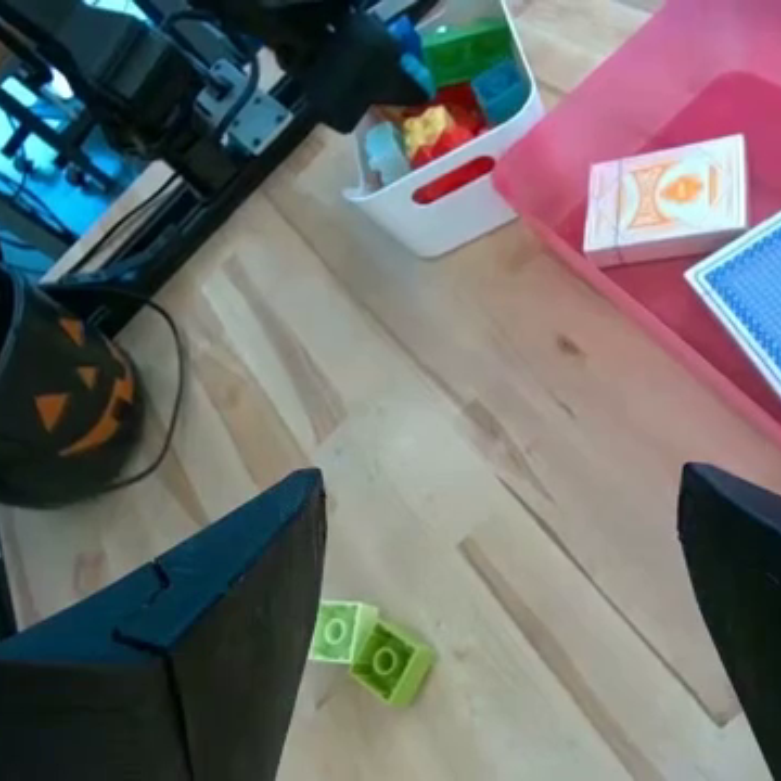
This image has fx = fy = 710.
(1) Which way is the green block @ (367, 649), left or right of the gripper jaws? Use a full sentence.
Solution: Relative to the end effector, the green block @ (367, 649) falls on the left.
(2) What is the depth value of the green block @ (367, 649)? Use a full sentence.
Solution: Measured from the camera, the green block @ (367, 649) is 38.4 centimeters away.
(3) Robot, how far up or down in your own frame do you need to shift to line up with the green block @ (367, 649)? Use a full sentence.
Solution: In the tool frame, the up-or-down offset from the tool line to the green block @ (367, 649) is 21.4 centimeters down.
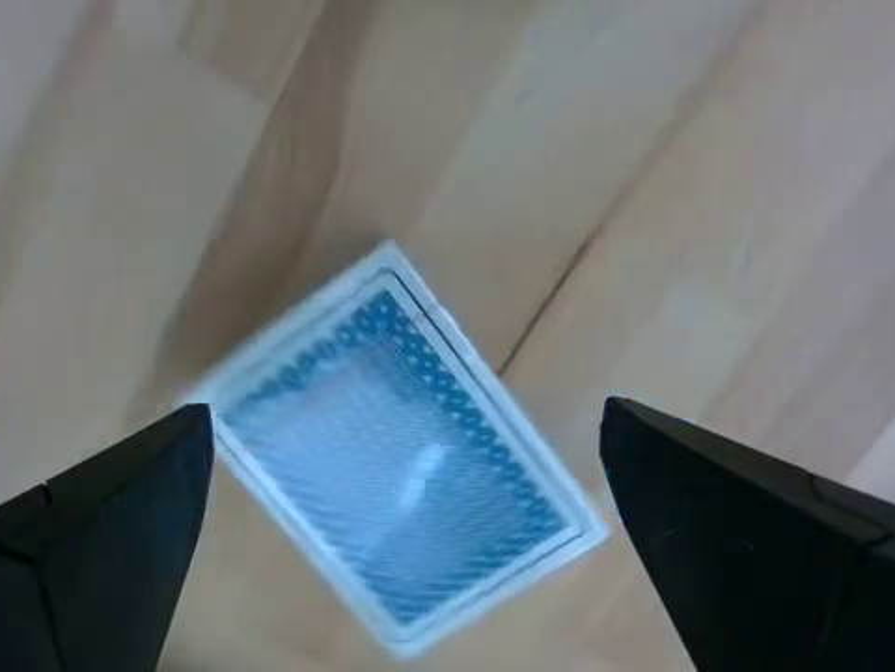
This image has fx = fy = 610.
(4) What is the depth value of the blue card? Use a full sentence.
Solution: Measured from the camera, the blue card is 15.0 centimeters away.
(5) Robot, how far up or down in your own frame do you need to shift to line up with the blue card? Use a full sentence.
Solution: In the tool frame, the up-or-down offset from the tool line to the blue card is 2.4 centimeters down.
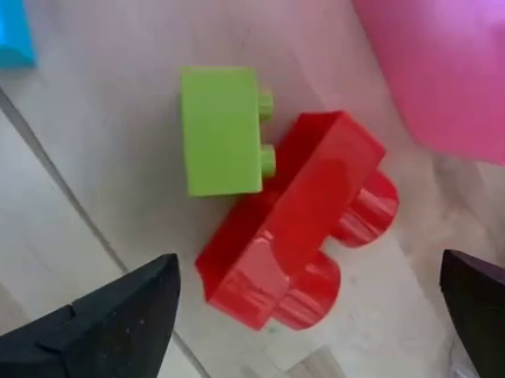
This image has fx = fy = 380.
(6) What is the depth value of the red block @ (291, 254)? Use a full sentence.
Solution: Measured from the camera, the red block @ (291, 254) is 10.5 centimeters away.
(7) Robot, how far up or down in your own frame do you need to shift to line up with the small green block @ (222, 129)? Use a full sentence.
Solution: In the tool frame, the up-or-down offset from the tool line to the small green block @ (222, 129) is 4.0 centimeters up.
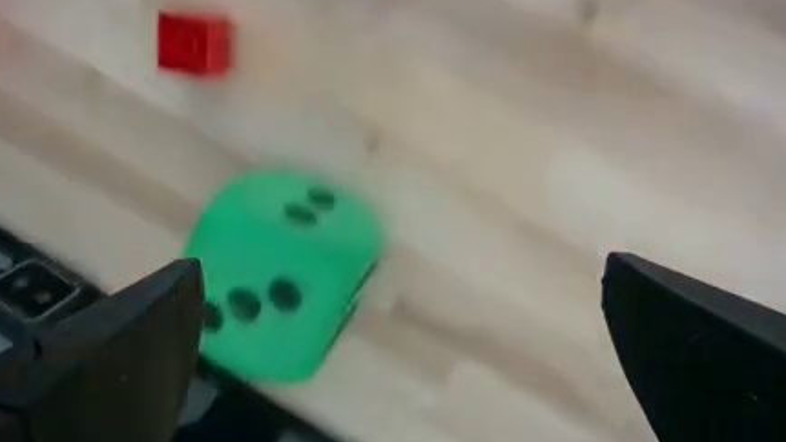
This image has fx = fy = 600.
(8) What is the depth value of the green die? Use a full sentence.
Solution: Measured from the camera, the green die is 26.0 centimeters away.
